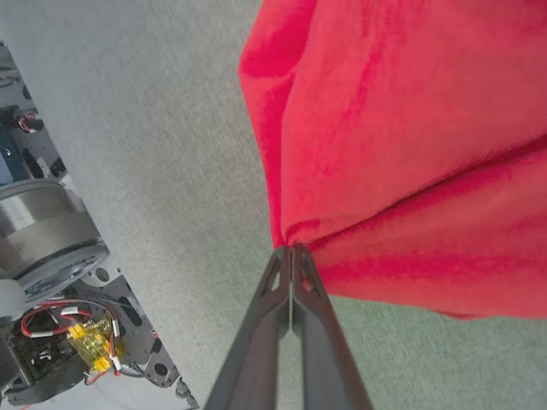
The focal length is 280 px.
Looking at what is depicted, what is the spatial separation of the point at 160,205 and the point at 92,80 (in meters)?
0.076

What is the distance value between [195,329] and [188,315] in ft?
0.034

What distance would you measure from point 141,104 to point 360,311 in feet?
0.503

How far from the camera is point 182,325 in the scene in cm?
17.5

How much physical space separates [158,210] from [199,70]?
77 mm

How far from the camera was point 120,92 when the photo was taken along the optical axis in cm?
15.0

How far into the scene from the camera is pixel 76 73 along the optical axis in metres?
0.155

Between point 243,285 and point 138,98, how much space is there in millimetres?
113

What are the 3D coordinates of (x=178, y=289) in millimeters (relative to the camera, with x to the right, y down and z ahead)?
(-56, 50, 169)

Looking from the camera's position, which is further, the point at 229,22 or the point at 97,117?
the point at 97,117

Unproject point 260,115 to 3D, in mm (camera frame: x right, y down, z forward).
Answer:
(-6, -37, 116)

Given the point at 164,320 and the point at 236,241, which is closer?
the point at 236,241

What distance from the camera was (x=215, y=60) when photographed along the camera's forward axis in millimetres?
130

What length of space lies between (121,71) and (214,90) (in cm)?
5.4

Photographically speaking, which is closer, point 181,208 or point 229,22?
point 229,22

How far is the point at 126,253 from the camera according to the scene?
0.175 m

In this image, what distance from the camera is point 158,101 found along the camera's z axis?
144 mm

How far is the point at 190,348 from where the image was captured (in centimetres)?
17.8

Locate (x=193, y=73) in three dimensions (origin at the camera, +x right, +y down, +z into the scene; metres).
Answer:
(-0.038, -0.063, 0.135)

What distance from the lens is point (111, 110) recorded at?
0.154 metres

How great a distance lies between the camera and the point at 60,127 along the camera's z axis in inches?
6.58
